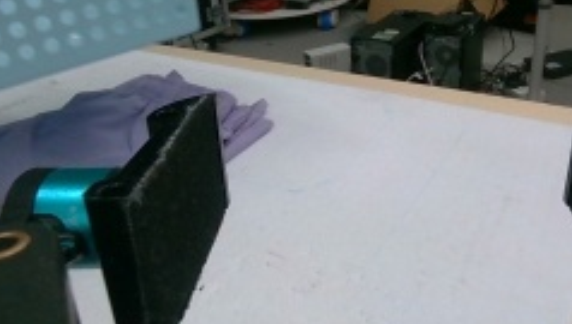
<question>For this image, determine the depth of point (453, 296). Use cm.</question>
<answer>Roughly 29.4 cm</answer>
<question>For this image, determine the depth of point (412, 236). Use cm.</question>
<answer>Roughly 34.5 cm</answer>
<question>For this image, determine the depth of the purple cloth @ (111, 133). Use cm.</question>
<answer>Roughly 48.7 cm</answer>
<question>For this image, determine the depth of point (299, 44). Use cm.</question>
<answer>Roughly 288.5 cm</answer>
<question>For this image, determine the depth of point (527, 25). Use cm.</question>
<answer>Roughly 262.0 cm</answer>
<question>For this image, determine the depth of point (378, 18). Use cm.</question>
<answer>Roughly 269.2 cm</answer>
